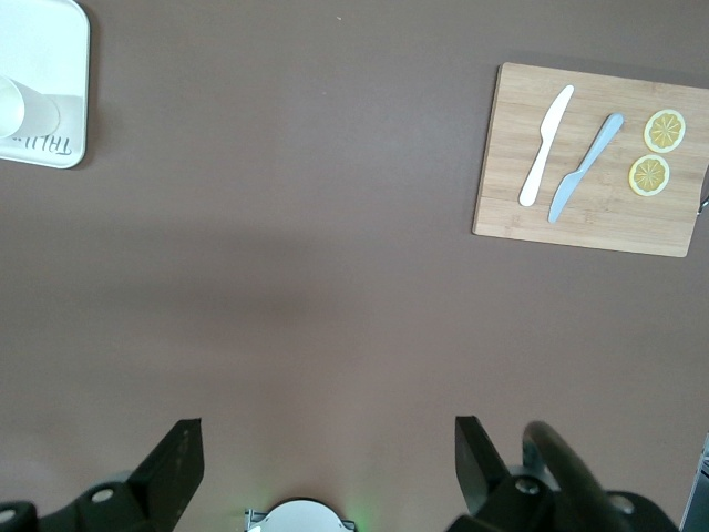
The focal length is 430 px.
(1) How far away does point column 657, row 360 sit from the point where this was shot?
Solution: 0.697 m
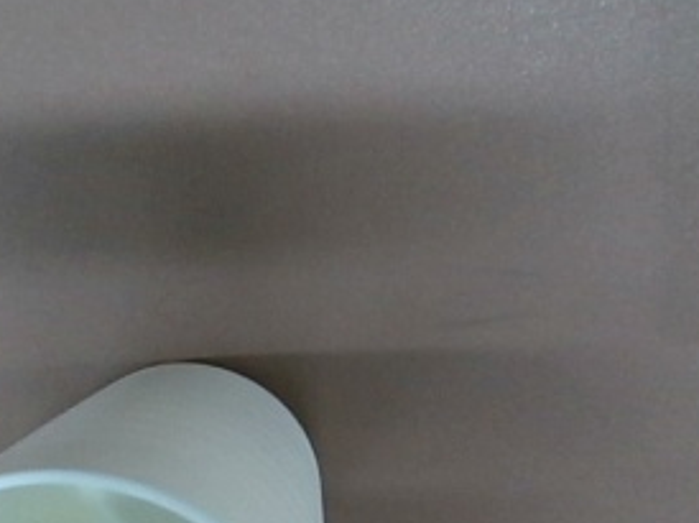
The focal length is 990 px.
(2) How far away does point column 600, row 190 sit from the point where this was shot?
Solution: 0.200 m
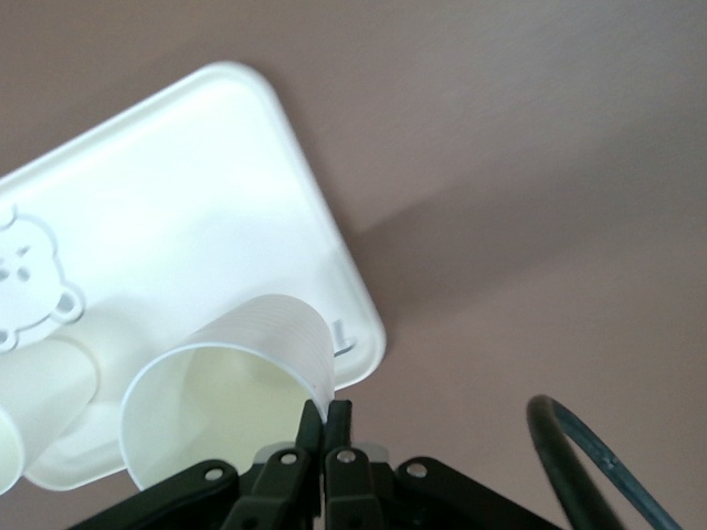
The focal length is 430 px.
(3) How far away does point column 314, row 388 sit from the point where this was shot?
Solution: 0.142 m
